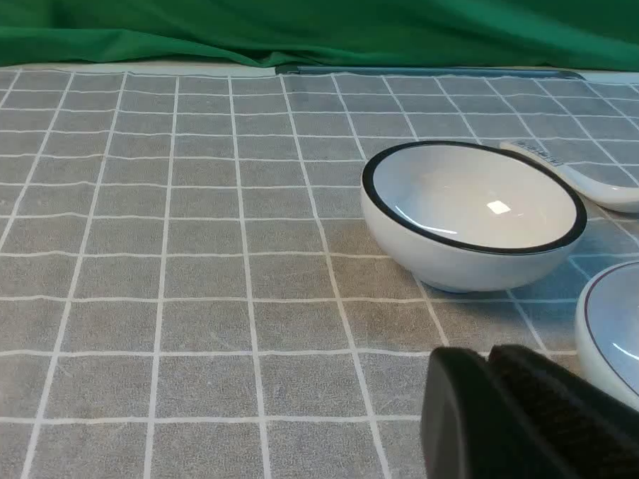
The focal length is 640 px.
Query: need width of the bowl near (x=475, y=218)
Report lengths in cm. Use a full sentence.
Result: Side to side, the width of the bowl near (x=475, y=218) is about 10.9 cm.
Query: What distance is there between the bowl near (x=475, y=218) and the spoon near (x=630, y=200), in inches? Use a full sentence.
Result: The bowl near (x=475, y=218) and the spoon near (x=630, y=200) sit about 4.8 in from each other.
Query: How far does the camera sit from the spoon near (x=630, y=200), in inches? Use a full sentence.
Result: The depth of the spoon near (x=630, y=200) is 16.1 in.
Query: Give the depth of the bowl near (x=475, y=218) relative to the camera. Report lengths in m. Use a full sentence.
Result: In camera coordinates, the bowl near (x=475, y=218) has a depth of 0.367 m.
